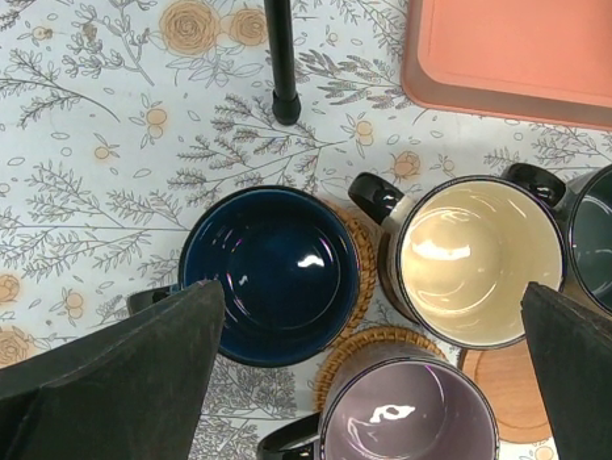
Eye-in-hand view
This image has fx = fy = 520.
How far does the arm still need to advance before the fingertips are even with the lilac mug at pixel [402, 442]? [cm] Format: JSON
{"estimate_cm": 2.7}
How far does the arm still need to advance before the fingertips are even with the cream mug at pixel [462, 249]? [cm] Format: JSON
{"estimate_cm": 12.9}
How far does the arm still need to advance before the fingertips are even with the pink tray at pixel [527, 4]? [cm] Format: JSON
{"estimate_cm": 27.0}
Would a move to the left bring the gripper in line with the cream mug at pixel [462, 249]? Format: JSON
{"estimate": false}
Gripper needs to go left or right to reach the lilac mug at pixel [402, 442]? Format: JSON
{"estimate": "right"}
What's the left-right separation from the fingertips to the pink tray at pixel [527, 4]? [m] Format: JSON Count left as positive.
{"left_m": -0.103}
